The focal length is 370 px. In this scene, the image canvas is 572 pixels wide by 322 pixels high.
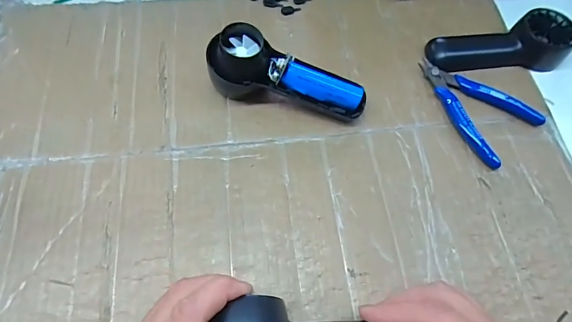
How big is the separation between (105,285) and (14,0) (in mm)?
343

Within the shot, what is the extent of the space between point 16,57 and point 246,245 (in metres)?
0.310

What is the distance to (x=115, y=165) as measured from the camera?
325 millimetres

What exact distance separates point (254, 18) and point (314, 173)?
19.2cm

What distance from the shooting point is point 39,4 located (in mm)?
409

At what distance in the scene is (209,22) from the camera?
0.397m

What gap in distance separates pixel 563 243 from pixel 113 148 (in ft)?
1.300

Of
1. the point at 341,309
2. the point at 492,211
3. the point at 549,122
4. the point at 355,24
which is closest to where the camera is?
the point at 341,309

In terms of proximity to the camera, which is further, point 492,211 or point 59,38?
point 59,38

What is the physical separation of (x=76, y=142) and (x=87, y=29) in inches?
5.43

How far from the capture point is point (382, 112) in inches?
14.02

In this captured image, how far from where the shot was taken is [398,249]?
29.8cm

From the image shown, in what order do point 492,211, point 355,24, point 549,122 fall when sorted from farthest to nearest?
point 355,24, point 549,122, point 492,211

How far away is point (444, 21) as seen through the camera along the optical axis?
411 millimetres

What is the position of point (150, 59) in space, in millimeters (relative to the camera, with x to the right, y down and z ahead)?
(-138, -104, 375)

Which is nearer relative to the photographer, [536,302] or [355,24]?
[536,302]

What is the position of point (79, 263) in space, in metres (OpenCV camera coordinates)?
(-0.161, 0.080, 0.287)

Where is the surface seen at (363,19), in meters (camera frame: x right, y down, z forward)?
(0.087, -0.158, 0.409)

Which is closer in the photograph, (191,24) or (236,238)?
(236,238)

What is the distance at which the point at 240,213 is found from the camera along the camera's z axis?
30.9cm

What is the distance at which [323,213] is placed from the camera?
310 mm

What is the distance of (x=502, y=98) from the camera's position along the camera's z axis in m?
0.350

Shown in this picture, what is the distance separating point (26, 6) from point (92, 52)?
0.108 meters
